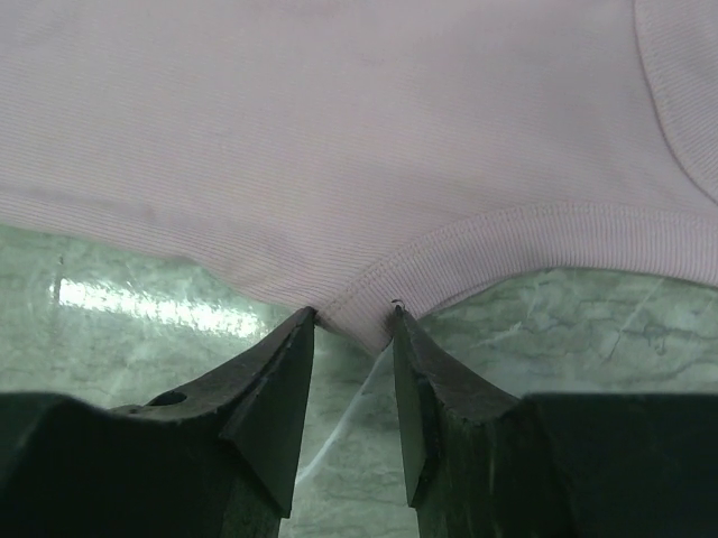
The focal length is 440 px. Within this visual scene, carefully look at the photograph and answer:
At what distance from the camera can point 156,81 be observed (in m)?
0.159

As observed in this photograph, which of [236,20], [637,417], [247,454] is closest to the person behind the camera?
[637,417]

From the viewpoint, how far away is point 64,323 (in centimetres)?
16.8

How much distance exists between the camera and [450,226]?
164 millimetres

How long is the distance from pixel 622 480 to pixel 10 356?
0.209 m

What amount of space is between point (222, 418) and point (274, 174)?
0.375ft

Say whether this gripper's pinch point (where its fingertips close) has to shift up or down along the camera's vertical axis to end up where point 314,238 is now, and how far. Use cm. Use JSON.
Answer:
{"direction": "up", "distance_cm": 2.9}

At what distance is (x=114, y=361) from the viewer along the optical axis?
6.67 inches

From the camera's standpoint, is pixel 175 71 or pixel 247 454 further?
pixel 175 71

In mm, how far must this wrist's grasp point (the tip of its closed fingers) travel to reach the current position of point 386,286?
22

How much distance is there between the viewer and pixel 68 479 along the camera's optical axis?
0.037 meters

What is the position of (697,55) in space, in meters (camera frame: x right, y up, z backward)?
(0.121, 0.078, -0.160)

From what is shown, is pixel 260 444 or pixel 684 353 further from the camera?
pixel 684 353

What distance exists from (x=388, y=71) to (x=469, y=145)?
40 mm

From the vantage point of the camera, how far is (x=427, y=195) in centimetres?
16.4

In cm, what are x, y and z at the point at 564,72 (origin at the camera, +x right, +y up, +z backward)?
(7.2, 7.2, -16.1)

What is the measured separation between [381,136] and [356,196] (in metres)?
0.024

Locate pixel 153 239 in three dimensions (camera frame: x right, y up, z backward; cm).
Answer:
(-7.9, 1.0, -16.2)

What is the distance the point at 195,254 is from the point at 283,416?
83 mm

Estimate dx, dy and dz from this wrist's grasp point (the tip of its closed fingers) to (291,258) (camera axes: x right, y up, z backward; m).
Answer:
(-0.023, 0.022, -0.014)

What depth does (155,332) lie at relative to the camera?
0.552 ft

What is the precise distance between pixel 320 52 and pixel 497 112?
0.068 m

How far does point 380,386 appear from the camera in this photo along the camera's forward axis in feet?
0.563

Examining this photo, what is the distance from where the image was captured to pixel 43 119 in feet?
0.525

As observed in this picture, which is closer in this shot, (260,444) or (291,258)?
(260,444)

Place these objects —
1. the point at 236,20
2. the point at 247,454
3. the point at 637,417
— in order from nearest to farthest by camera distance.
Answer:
the point at 637,417 → the point at 247,454 → the point at 236,20

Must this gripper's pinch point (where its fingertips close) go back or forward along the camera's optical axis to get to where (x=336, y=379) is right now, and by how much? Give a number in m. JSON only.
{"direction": "forward", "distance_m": 0.022}
